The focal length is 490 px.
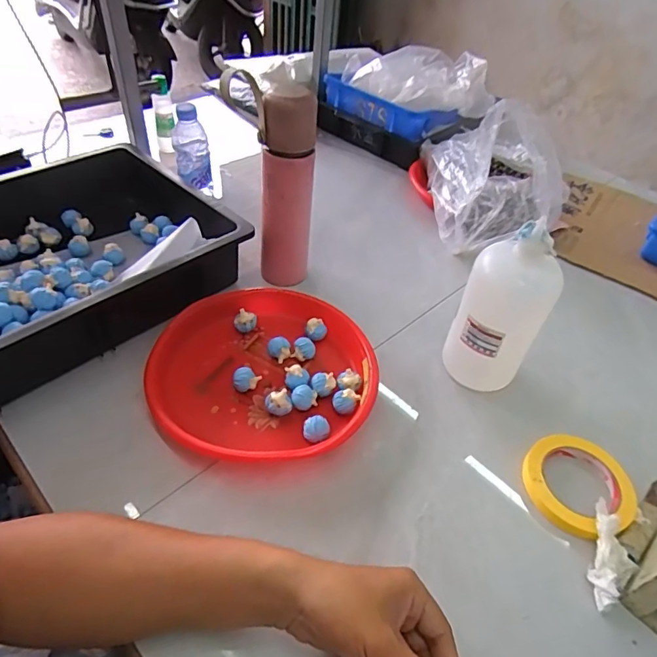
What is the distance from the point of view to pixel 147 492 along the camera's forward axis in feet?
1.527

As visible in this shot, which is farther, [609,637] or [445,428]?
[445,428]

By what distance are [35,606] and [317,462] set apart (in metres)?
0.263

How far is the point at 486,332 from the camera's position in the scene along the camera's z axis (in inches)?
20.65

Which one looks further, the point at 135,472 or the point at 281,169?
the point at 281,169

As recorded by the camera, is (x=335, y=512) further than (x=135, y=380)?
No

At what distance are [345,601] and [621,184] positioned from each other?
1.030 meters

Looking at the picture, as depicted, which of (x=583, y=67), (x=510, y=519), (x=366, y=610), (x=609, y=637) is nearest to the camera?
(x=366, y=610)

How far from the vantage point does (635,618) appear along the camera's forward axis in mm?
425

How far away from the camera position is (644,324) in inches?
27.91

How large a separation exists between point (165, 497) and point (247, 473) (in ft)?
0.264

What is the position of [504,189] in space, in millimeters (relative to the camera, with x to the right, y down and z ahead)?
(291, -230, 804)

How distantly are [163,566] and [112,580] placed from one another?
38 millimetres

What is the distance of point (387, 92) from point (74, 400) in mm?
791

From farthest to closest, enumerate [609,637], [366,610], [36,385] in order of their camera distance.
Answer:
[36,385]
[609,637]
[366,610]

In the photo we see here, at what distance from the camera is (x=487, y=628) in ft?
1.349

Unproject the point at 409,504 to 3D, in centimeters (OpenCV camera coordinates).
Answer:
(8.1, 17.6, 48.7)

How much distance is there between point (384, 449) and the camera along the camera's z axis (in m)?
0.528

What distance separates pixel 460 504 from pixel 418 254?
16.51 inches

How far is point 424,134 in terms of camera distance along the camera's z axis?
95.3 cm

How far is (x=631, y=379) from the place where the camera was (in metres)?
0.635

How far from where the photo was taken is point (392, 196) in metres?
0.887

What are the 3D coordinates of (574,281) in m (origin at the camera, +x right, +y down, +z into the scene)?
(0.384, -0.074, 0.757)
